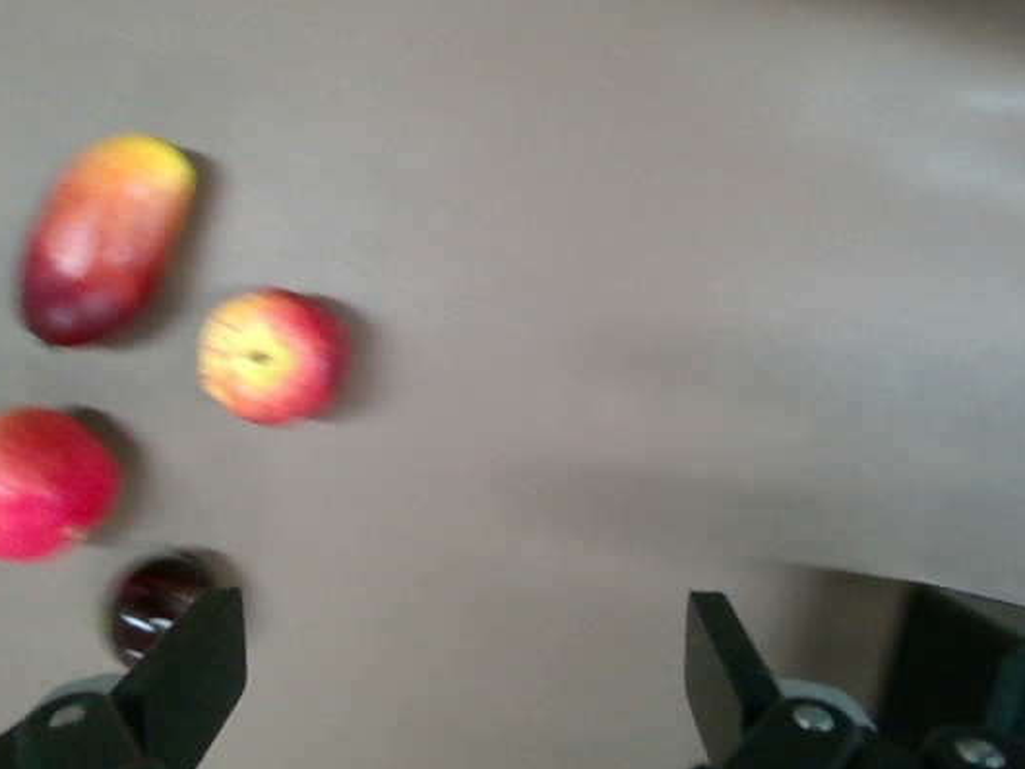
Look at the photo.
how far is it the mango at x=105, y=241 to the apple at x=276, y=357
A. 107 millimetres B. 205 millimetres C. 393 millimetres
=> A. 107 millimetres
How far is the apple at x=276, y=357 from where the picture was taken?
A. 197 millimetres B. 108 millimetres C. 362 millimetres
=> C. 362 millimetres
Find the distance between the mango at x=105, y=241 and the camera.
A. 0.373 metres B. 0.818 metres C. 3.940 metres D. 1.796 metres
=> A. 0.373 metres
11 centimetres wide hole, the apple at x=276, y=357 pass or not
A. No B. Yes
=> B. Yes
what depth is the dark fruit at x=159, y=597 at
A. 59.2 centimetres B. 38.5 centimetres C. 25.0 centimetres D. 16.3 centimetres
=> B. 38.5 centimetres
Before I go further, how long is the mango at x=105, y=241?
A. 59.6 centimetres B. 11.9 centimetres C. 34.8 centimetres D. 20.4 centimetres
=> B. 11.9 centimetres
